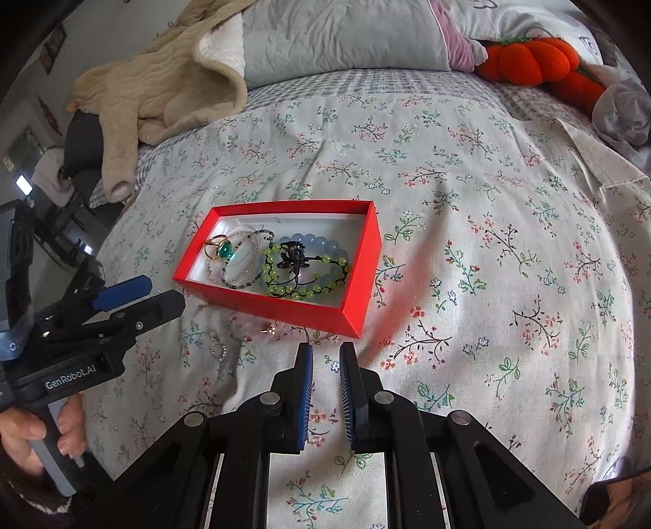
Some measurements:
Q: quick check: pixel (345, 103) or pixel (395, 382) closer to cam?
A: pixel (395, 382)
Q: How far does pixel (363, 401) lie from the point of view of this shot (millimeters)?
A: 73 millimetres
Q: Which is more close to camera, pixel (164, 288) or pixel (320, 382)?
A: pixel (320, 382)
